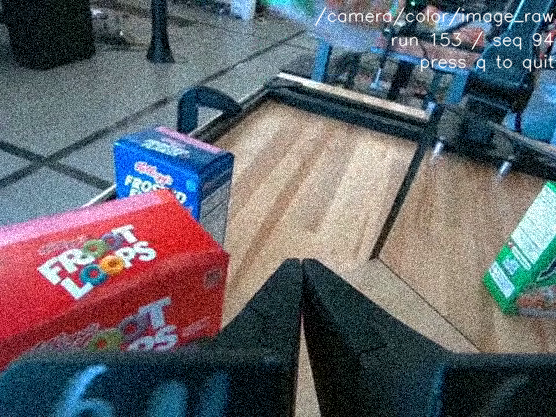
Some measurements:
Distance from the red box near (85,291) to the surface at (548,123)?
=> 2187 millimeters.
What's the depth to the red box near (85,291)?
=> 95 millimeters.
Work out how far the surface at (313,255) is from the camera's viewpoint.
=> 376 millimeters.
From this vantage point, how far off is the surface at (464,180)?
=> 568 millimeters.
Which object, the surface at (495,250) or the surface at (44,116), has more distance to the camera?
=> The surface at (44,116).
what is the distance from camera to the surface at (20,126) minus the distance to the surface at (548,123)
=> 493 millimeters.
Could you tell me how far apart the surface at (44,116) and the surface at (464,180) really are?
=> 2657 millimeters.
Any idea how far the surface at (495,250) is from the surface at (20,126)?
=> 2664 millimeters.
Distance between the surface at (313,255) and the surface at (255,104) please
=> 371 millimeters.
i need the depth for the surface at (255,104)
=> 658 millimeters.
